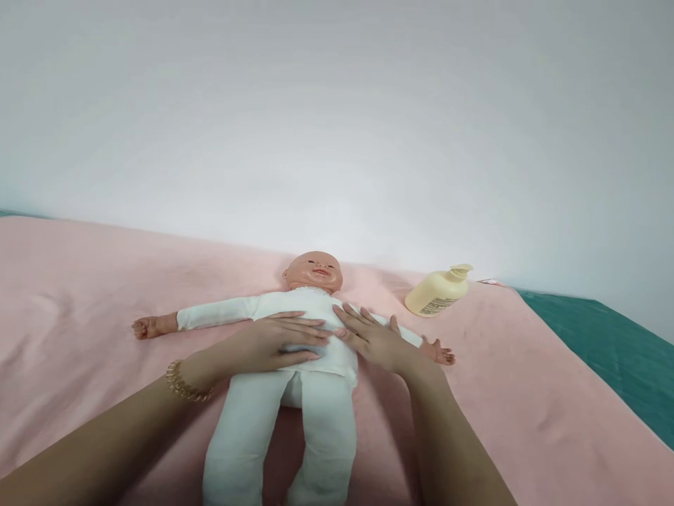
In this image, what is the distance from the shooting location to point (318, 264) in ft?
1.34

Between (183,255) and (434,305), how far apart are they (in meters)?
0.54

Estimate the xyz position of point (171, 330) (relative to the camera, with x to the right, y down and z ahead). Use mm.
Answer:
(-244, 151, 306)

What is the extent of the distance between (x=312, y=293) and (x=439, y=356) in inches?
9.61

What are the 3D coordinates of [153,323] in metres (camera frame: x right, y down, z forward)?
(-0.270, 0.138, 0.303)

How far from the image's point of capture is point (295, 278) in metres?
0.40

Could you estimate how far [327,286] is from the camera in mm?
398

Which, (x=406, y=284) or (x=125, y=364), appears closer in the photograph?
(x=125, y=364)

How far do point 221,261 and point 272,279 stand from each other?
0.13 meters

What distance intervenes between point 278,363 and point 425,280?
31.7 cm

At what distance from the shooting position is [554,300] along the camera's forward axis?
2.324ft

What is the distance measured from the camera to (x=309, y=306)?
1.205 feet

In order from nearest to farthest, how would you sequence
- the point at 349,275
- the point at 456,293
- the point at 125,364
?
the point at 125,364
the point at 456,293
the point at 349,275

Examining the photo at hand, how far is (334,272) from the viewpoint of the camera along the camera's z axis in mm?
410

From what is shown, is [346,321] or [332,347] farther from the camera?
[346,321]

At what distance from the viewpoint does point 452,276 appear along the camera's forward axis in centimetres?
41.2

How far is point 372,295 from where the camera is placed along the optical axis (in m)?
0.51

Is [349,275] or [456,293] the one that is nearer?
[456,293]

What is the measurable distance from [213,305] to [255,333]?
0.396ft

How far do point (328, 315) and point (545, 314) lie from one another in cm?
59.3

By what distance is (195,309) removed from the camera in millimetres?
320

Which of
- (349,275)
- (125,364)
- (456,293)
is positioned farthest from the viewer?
(349,275)

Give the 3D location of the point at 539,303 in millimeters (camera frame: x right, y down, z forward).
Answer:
(546, 184, 655)
